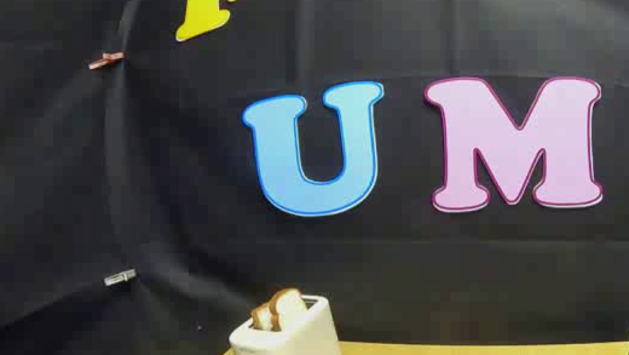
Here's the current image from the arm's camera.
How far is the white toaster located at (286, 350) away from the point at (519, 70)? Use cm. Approximately 77.4 cm.
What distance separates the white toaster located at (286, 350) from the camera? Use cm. Approximately 65.5 cm.
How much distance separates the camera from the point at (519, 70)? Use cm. Approximately 71.9 cm.
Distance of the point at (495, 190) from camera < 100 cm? Yep.
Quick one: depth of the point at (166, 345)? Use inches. Approximately 45.9 in.
